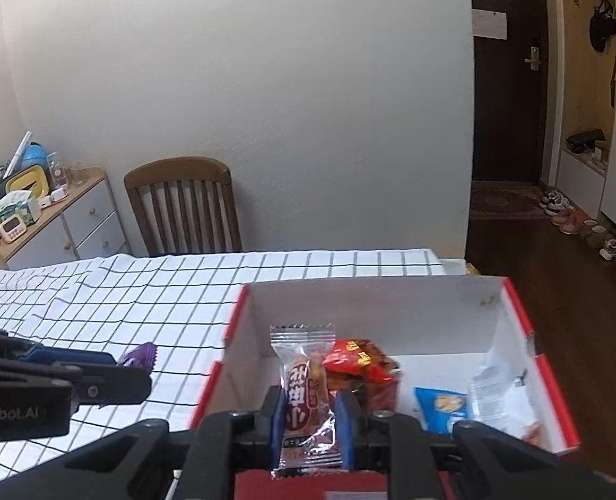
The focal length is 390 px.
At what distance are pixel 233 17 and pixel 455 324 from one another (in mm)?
1053

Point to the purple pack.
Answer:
(140,354)

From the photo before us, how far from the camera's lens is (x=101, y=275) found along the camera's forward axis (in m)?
0.649

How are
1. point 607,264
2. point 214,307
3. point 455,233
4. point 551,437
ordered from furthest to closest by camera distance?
point 607,264 → point 455,233 → point 214,307 → point 551,437

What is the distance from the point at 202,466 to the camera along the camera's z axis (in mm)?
66

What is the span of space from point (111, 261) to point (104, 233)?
649 mm

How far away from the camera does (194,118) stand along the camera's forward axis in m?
1.167

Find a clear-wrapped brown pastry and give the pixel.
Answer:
(306, 399)

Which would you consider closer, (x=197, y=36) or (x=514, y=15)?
(x=197, y=36)

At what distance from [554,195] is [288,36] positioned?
2130 millimetres

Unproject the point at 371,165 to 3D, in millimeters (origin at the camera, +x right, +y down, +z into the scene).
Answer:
(197, -268, 1210)

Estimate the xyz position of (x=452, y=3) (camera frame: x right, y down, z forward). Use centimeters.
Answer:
(40.8, -73.6, 93.5)

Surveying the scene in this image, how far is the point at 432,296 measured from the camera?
0.378 meters

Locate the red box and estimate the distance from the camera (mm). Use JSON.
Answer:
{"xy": [516, 309], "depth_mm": 318}

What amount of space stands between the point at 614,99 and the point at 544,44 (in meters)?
0.759

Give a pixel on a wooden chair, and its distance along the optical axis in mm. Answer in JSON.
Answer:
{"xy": [184, 205], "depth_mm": 1284}

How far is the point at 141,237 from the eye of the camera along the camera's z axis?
134.9cm

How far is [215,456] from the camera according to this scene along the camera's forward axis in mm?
71

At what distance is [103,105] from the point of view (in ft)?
3.752

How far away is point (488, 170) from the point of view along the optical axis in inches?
103.12

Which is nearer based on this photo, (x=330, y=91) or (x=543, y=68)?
(x=330, y=91)
